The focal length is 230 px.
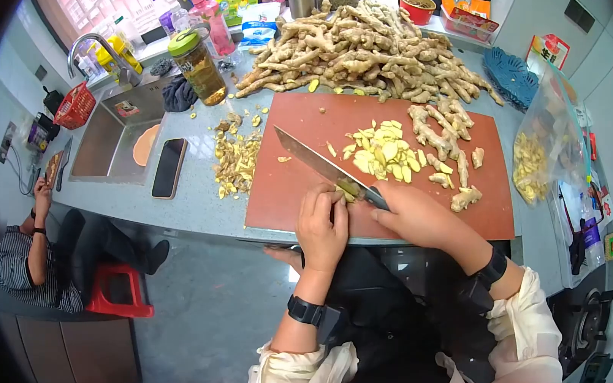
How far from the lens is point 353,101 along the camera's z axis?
46.1 cm

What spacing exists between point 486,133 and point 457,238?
0.328 meters

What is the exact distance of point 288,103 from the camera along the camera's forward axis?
483mm

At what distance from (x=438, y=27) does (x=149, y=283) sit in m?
2.007

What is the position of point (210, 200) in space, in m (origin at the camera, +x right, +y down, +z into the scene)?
(-0.196, 0.018, 0.444)

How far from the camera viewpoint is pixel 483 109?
0.440m

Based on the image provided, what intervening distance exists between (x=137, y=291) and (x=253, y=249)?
89.6cm

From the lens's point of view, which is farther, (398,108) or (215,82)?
(215,82)

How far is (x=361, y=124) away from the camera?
1.439ft

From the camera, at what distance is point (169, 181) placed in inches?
18.17

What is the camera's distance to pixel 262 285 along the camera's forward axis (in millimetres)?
1107

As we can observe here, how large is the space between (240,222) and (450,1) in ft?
2.926

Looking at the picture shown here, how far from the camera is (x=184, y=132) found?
51.2 cm

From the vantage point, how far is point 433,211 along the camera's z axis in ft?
0.832

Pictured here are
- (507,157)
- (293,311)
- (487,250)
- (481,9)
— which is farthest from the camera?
(481,9)

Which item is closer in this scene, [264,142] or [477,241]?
[477,241]

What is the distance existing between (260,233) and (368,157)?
0.238m

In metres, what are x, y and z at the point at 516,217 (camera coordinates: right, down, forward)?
(0.442, 0.061, 0.342)

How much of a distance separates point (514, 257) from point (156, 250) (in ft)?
5.464

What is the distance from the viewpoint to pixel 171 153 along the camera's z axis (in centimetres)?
48.3

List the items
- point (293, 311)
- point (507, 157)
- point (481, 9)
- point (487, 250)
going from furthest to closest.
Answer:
point (481, 9) → point (507, 157) → point (293, 311) → point (487, 250)

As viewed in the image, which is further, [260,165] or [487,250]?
[260,165]

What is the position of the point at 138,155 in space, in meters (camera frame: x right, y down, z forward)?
(-0.649, -0.132, 0.719)
